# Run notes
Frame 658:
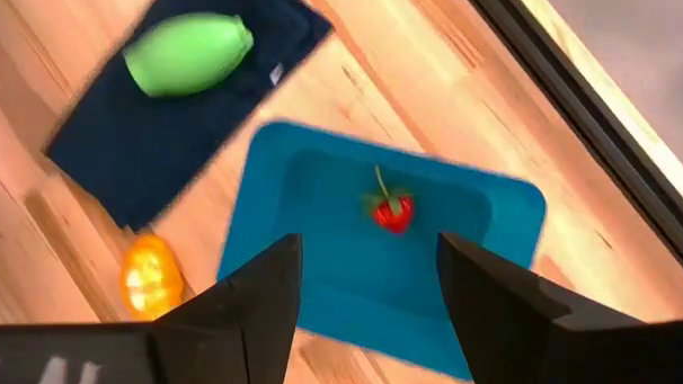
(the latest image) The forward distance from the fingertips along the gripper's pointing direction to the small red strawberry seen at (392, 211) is 5 in.
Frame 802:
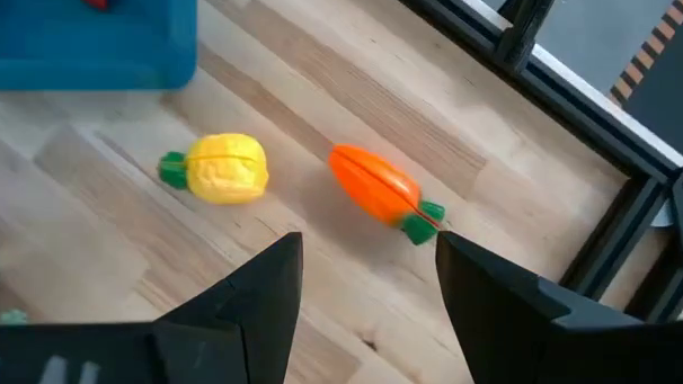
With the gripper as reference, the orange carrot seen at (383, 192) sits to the right.
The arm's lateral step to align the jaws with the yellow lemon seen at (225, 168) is 3 in to the left.
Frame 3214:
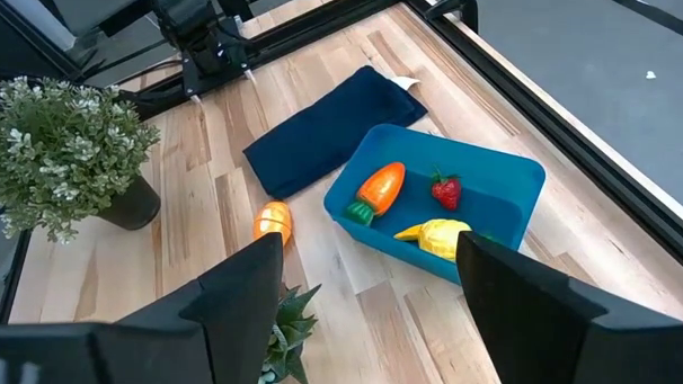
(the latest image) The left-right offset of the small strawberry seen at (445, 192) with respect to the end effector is 4 in to the right.
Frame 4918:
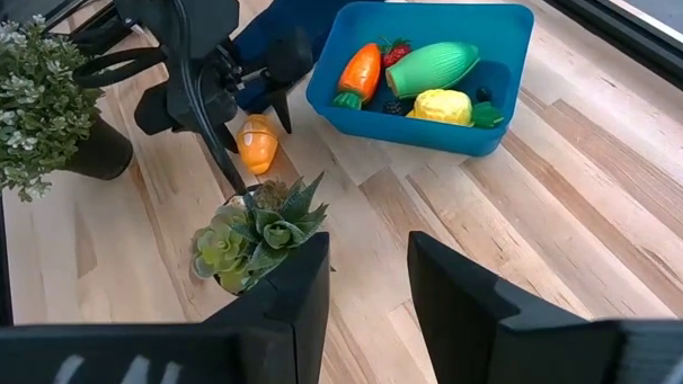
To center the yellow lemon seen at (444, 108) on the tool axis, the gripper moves 3 in to the right and 0 in up.
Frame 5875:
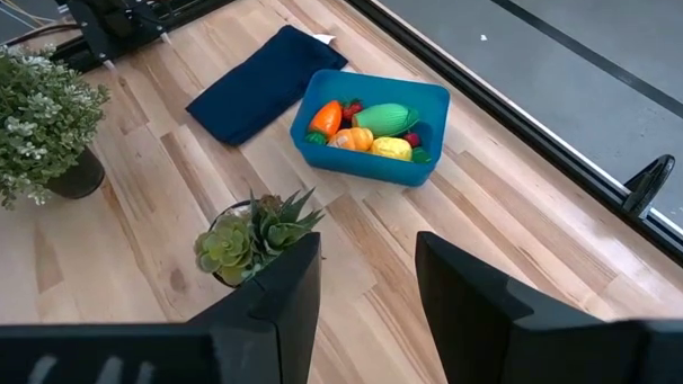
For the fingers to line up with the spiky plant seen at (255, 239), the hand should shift 4 in to the left.
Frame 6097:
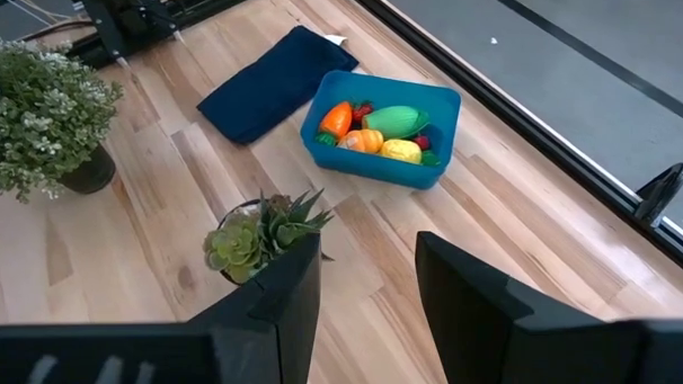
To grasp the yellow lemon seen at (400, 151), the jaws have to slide right.
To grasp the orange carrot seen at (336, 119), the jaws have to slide left.
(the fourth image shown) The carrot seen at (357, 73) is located 12 in from the end effector's fingertips.
